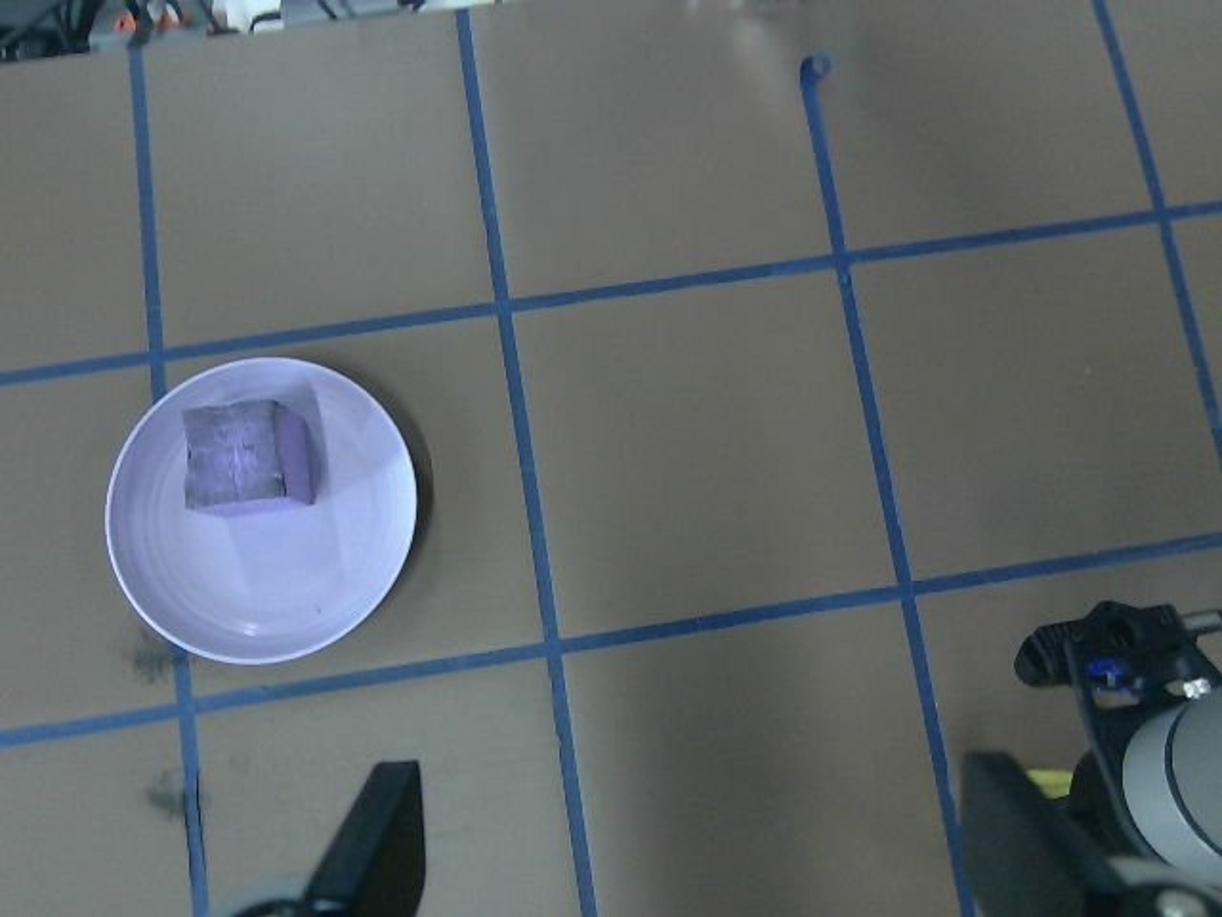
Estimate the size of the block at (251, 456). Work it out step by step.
True size ~ 7.1 cm
Edges: (187, 461), (307, 452)
Apparent size = sqrt((307 - 187)**2 + (461 - 452)**2) = 120 px
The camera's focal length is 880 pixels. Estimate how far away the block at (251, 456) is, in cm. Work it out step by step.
Depth = focal length * true size / apparent size = 880 * 7.1 / 120 = 52.1 cm
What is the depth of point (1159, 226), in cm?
64.5
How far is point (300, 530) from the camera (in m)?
0.589
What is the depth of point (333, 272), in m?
0.622
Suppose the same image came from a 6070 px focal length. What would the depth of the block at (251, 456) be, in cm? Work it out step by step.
Depth = focal length * true size / apparent size = 6070 * 7.1 / 120 = 359.1 cm
